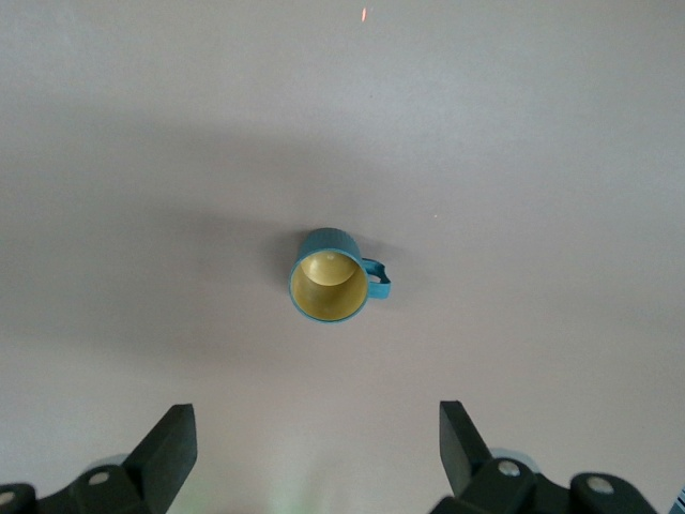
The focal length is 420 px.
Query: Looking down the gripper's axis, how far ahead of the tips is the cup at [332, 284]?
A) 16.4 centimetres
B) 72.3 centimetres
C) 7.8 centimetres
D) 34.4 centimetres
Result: D
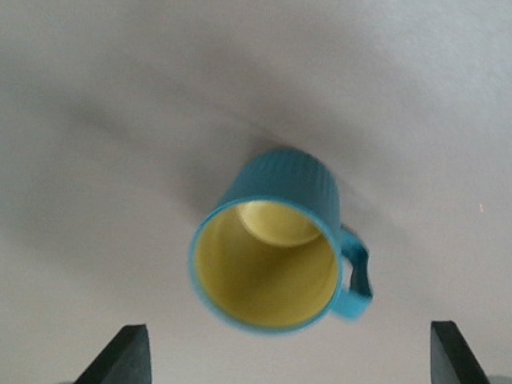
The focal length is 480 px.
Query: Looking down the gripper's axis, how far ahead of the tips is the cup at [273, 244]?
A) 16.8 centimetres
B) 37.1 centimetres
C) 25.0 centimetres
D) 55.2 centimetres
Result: A
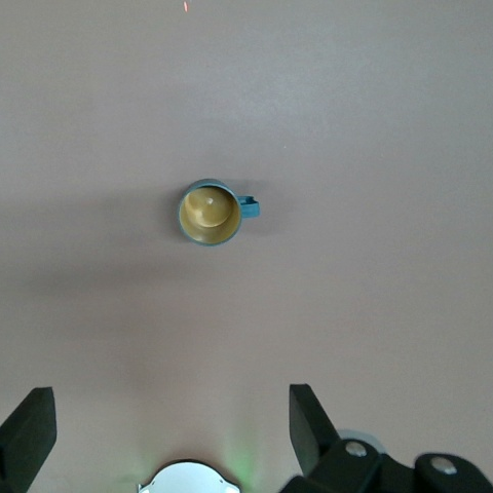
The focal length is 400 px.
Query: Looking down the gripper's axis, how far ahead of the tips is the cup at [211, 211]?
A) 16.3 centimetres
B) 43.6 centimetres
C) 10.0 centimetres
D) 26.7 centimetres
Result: B
